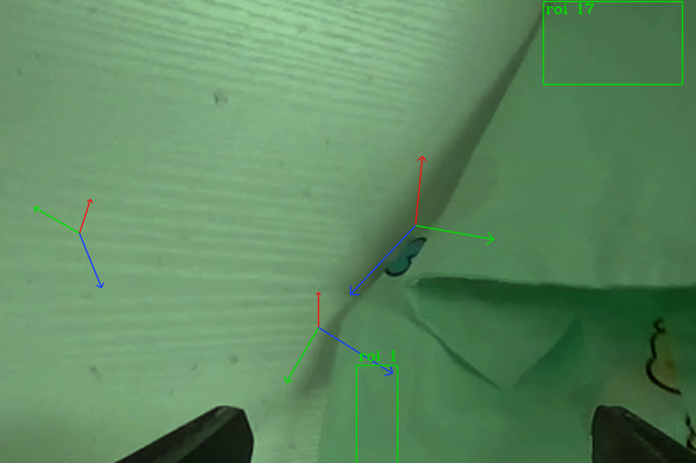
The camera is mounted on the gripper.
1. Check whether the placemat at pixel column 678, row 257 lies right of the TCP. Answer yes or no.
yes
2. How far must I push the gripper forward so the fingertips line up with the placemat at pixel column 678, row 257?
10.3 centimeters
